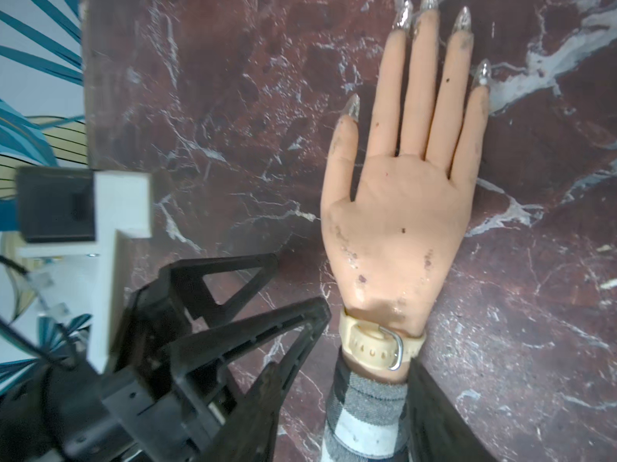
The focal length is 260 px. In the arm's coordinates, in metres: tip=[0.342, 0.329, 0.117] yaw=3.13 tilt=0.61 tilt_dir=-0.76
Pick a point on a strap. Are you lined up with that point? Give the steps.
Strap: pixel (375, 345)
Going straight down, the gripper lands at: (391, 316)
Gap right in the image ≈ -0.007 m
Gap up in the image ≈ -0.014 m
Image right, in the arm's axes = (cos(yaw), sin(yaw)) = (cos(3.13), sin(3.13)) = (-1.000, 0.012)
Image up, in the arm's axes = (-sin(yaw), cos(yaw)) = (-0.012, -1.000)
Move = gap right × image right + gap up × image up = -0.007 × (-1.000, 0.012) + (-0.014) × (-0.012, -1.000) = (0.007, 0.014) m
Goal = tip + move = (0.342, 0.329) + (0.007, 0.014) = (0.349, 0.343) m
Length of the move = √(0.007² + 0.014²) = 0.016 m
Lined up (within 0.02 m)? 0.016 < 0.02, so yes
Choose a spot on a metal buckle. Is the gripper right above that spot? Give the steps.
Metal buckle: pixel (398, 339)
Going straight down, the gripper lands at: (391, 316)
Gap right in the image ≈ 0.004 m
Gap up in the image ≈ -0.011 m
Image right, in the arm's axes = (cos(yaw), sin(yaw)) = (cos(3.13), sin(3.13)) = (-1.000, 0.012)
Image up, in the arm's axes = (-sin(yaw), cos(yaw)) = (-0.012, -1.000)
Move = gap right × image right + gap up × image up = 0.004 × (-1.000, 0.012) + (-0.011) × (-0.012, -1.000) = (-0.004, 0.011) m
Goal = tip + move = (0.342, 0.329) + (-0.004, 0.011) = (0.338, 0.340) m
Length of the move = √((-0.004)² + 0.011²) = 0.012 m
Lined up (within 0.02 m)? 0.012 < 0.02, so yes
